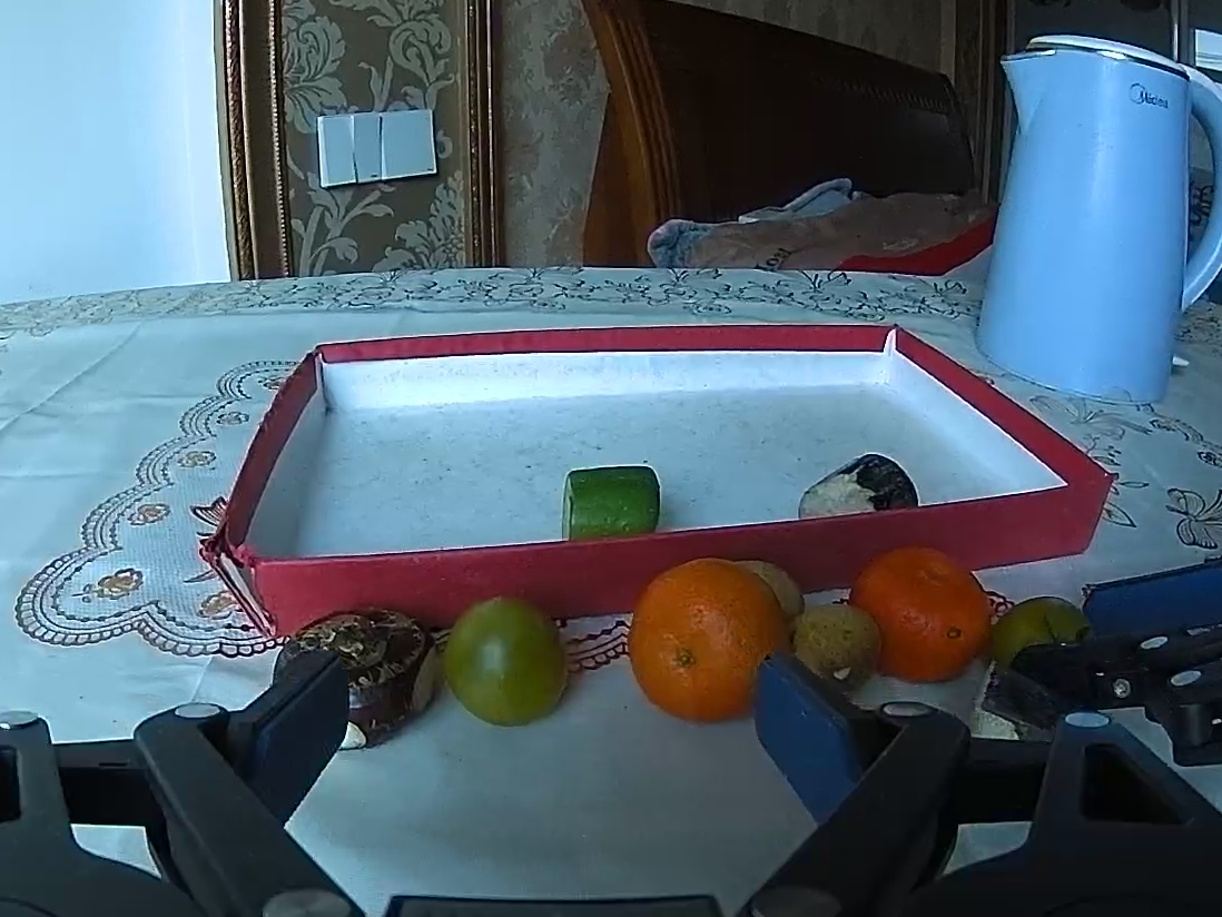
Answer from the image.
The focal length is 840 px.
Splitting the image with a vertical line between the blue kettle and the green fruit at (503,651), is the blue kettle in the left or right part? Right.
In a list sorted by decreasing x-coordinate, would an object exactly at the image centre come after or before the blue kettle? After.
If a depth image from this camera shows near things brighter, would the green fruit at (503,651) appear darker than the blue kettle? No.
